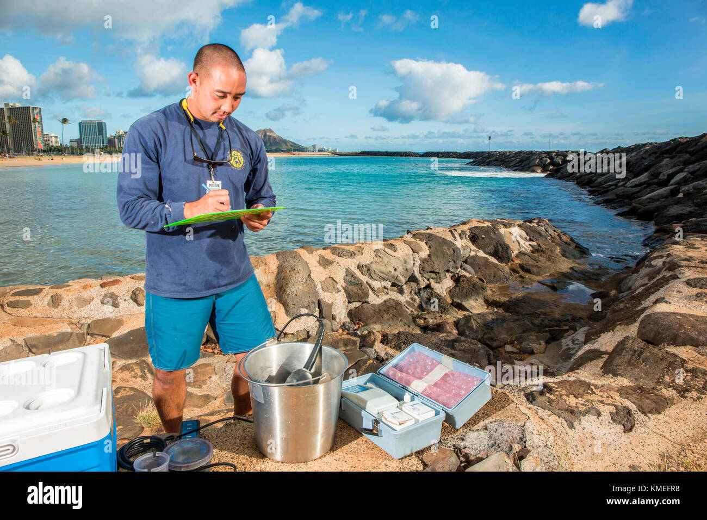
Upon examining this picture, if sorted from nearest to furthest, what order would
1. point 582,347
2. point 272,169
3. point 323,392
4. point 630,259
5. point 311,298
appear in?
1. point 323,392
2. point 582,347
3. point 311,298
4. point 630,259
5. point 272,169

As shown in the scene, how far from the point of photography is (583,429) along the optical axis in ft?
9.35

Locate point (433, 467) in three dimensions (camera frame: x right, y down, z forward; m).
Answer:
(0.43, 1.13, 2.37)

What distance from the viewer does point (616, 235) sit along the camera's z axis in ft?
47.3

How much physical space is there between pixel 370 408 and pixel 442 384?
0.69 metres

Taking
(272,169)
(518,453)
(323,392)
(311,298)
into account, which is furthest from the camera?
(272,169)

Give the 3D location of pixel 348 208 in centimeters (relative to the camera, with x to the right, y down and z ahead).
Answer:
(-23, -233, 1973)

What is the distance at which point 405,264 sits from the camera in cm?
727

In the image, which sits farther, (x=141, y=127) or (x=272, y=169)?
(x=272, y=169)

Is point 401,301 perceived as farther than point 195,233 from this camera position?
Yes

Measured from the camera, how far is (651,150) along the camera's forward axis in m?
29.9

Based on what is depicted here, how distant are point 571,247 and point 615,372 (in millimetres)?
8003

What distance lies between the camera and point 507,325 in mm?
6262

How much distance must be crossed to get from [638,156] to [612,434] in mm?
34069

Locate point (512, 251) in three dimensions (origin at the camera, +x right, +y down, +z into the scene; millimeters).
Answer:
(3406, -192, 9305)

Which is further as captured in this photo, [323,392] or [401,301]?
[401,301]

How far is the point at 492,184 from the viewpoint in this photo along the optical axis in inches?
1421

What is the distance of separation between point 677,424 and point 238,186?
3389 mm

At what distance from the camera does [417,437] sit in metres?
2.41

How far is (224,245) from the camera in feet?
8.87

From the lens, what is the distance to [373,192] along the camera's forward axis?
28.1 meters

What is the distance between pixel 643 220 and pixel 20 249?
20854 mm

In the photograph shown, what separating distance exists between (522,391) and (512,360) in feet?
6.92
